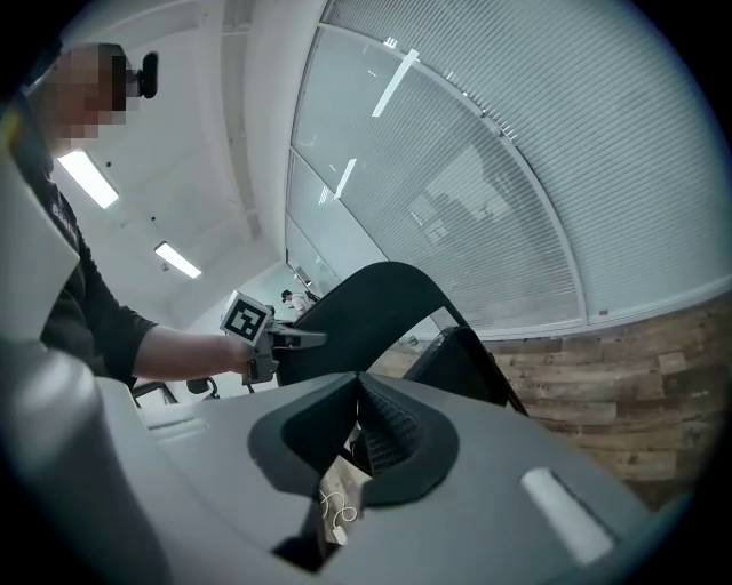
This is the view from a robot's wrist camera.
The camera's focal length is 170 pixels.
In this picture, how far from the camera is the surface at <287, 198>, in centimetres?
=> 217.3
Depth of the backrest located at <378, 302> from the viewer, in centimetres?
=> 41.3
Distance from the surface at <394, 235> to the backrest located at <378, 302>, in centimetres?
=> 103.2
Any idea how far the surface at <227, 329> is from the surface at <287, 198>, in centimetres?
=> 251.5
